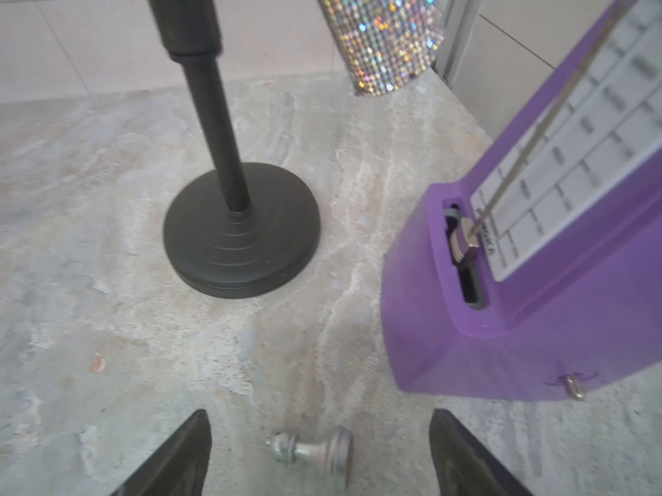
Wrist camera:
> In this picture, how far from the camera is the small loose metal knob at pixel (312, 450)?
5 inches.
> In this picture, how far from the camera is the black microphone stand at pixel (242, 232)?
8 inches.
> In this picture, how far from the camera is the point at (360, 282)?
8 inches.
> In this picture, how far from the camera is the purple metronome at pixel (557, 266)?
3 inches.
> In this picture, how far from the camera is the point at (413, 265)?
6 inches.
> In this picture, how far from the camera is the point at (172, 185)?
10 inches.
